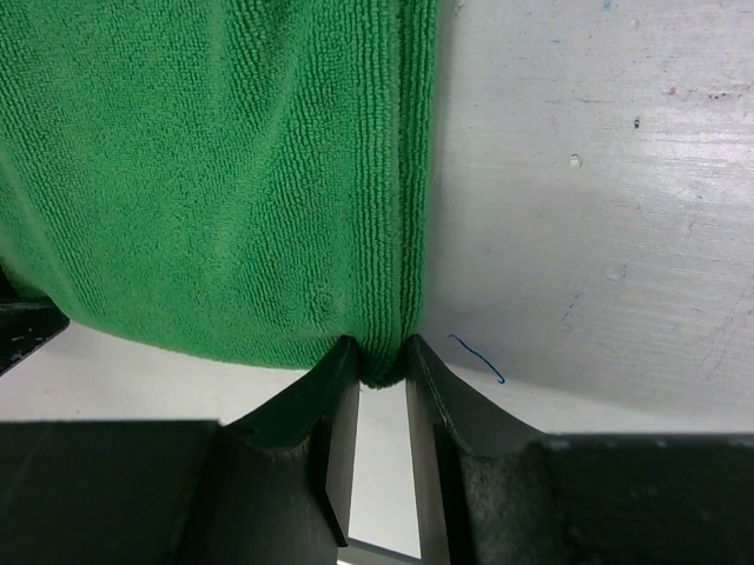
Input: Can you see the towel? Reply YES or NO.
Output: YES.
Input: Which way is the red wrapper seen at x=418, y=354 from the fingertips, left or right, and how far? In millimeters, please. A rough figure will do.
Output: This photo doesn't show any red wrapper.
